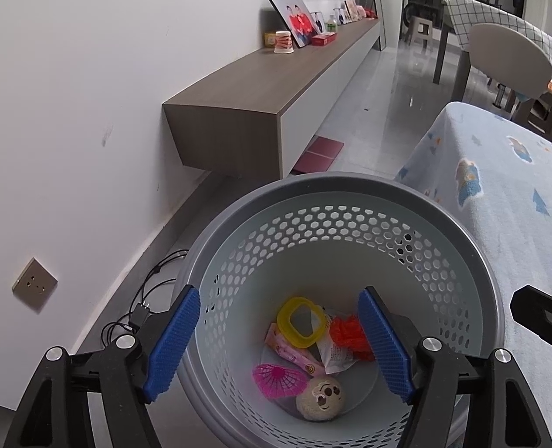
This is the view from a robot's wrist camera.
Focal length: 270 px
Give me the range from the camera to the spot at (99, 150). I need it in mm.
Around 468 mm.
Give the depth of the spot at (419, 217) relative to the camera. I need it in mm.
Around 240 mm.
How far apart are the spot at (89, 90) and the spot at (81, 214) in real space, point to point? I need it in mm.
Around 262 mm.
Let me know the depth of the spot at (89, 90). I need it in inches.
Around 15.2 in.
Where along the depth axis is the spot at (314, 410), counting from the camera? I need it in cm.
Around 28.4 cm.
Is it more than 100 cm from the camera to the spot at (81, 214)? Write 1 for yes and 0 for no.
0
